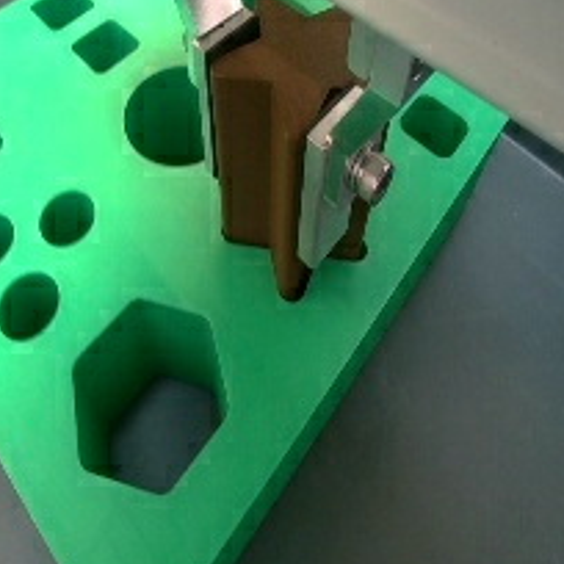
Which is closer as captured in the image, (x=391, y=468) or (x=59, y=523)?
(x=59, y=523)

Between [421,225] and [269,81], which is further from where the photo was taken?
[421,225]

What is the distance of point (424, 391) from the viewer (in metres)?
0.204

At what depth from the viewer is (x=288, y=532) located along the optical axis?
6.74 inches

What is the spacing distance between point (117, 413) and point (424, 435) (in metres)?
0.134

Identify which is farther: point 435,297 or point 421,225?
point 435,297

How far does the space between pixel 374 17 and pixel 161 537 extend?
0.110 m

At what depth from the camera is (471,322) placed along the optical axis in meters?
0.222

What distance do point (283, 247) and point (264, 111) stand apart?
3.3 centimetres

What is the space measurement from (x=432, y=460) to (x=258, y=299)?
0.097 metres

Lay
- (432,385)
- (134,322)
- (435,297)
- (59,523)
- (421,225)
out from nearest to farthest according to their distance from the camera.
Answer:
(59,523) → (134,322) → (421,225) → (432,385) → (435,297)

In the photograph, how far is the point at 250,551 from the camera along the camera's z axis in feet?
0.546

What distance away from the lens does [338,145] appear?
112mm

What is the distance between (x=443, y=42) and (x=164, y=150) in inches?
7.00

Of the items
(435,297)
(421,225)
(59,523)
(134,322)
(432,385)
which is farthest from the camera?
(435,297)

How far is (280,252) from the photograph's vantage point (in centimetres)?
14.5

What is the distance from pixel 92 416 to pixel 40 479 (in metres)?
0.035

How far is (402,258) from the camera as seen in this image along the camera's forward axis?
0.557ft

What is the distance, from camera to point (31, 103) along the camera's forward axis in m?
0.190

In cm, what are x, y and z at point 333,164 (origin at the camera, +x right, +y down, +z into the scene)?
(1.3, -2.3, 11.3)

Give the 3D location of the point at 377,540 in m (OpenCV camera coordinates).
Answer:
(0.038, 0.077, 0.174)

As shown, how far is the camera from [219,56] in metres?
0.132

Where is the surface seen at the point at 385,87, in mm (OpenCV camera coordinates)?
(23, -33, 99)
